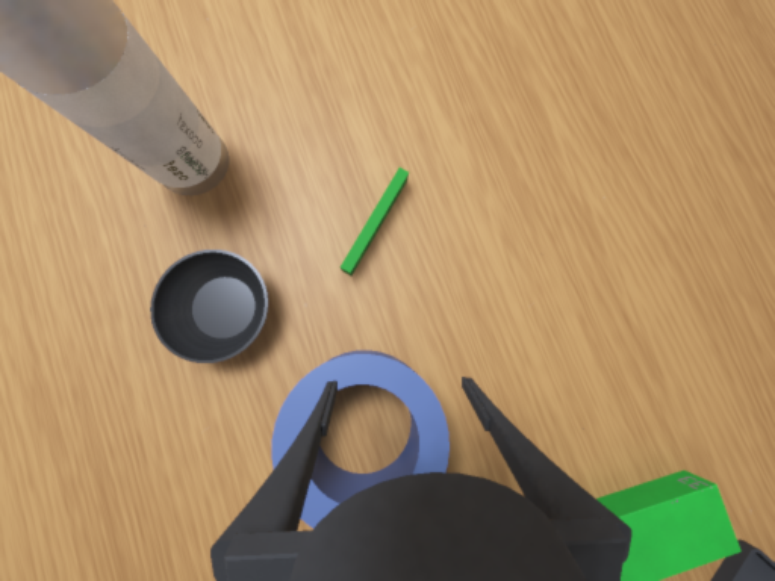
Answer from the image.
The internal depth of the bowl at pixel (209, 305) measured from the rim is 0.9 inches.
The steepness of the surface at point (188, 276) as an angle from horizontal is 53°.
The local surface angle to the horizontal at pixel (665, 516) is 0°.
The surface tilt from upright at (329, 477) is 0°.
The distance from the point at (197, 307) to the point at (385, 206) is 6.8 inches.
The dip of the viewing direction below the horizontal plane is 82°.
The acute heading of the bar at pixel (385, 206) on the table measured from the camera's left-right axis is 61°.
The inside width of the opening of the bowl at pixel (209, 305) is 3.2 inches.
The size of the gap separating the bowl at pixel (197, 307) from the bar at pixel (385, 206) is 2.3 inches.
